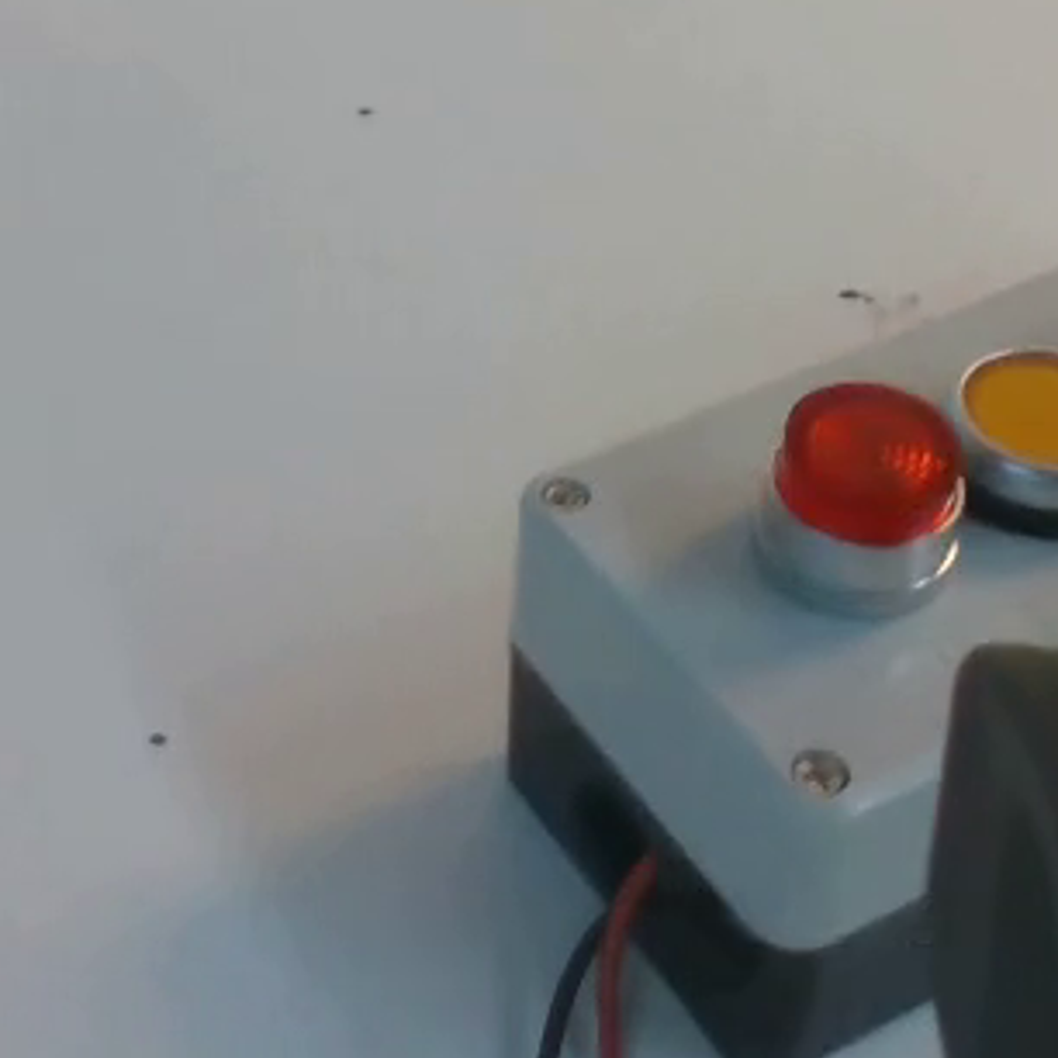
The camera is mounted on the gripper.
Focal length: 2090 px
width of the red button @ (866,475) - 24 mm
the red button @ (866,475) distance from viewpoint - 283 mm
